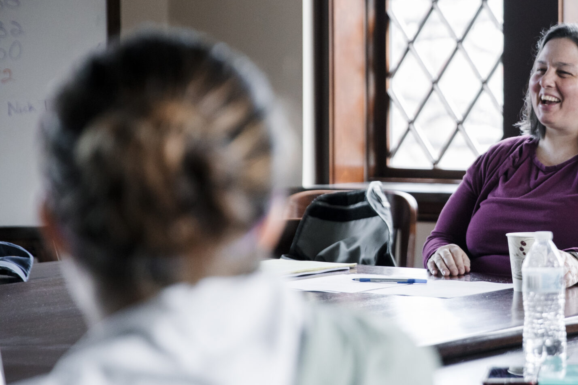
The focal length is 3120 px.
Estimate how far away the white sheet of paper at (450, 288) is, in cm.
517.2
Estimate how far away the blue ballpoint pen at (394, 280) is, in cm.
528.1
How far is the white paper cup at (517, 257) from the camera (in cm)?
505.9
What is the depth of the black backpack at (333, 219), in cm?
567.2
